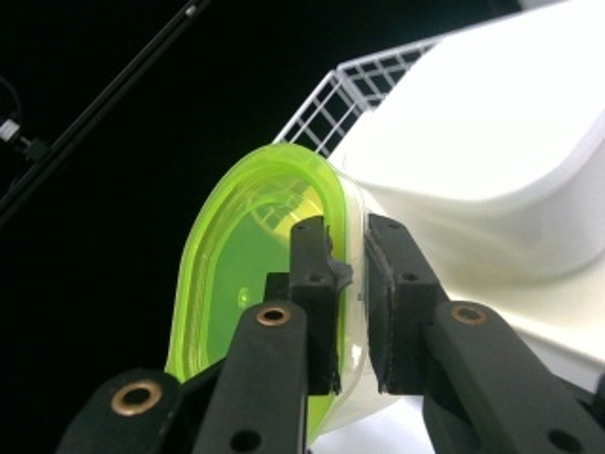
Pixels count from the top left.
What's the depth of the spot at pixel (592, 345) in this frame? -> Roughly 5.9in.
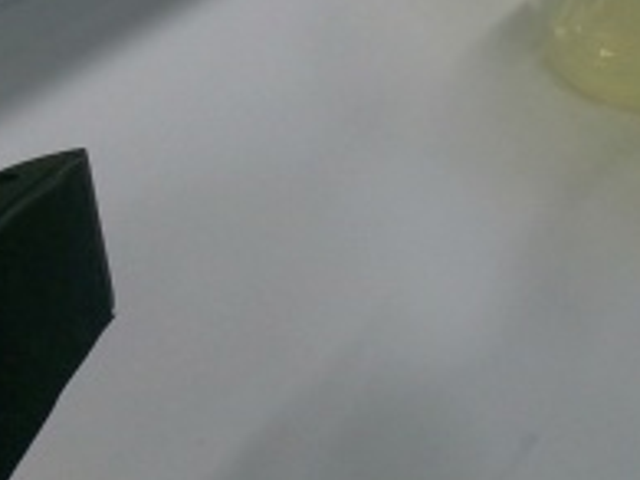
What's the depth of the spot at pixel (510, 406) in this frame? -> Roughly 5.6in.
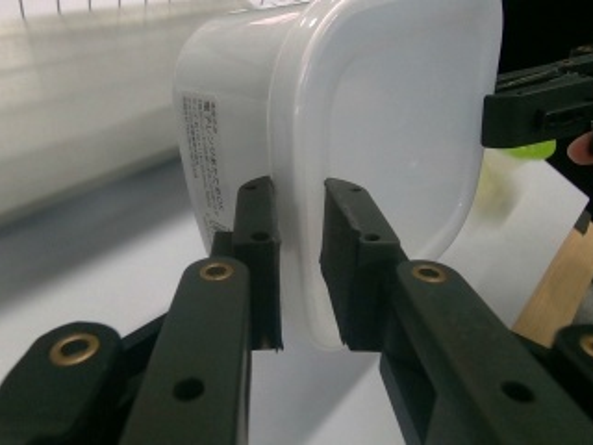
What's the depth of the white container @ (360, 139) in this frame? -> Roughly 6.1in.
